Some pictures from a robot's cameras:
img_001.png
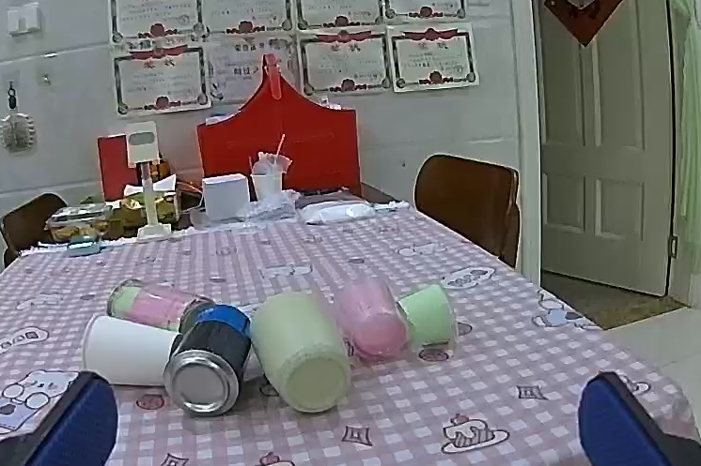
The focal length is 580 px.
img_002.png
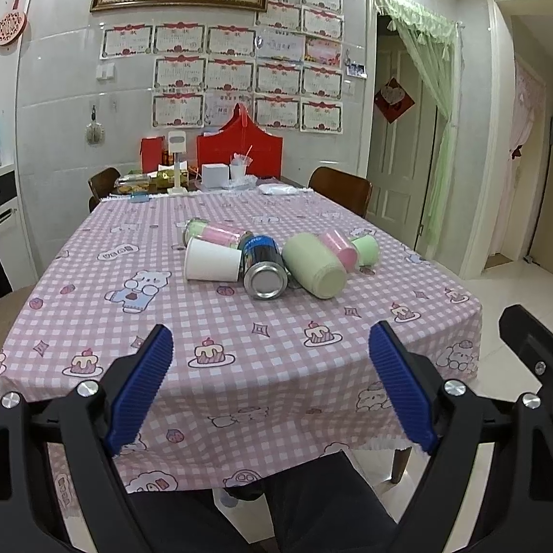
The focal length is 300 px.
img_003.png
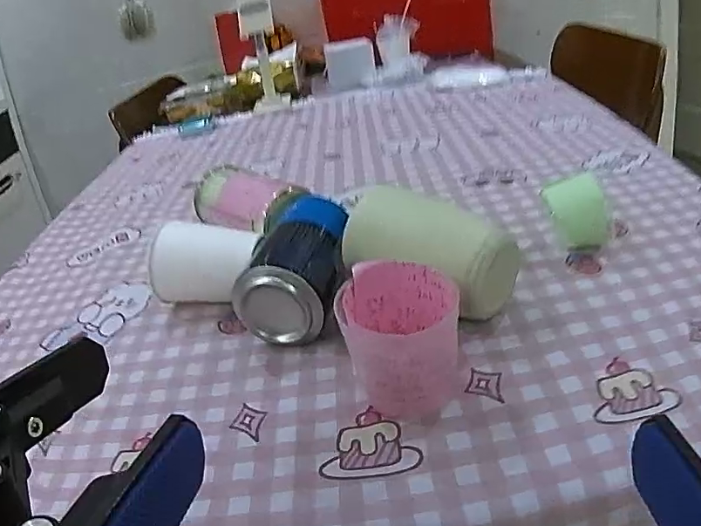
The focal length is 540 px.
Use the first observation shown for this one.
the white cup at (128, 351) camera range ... 50.2 cm
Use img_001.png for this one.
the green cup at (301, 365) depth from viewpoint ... 44.6 cm
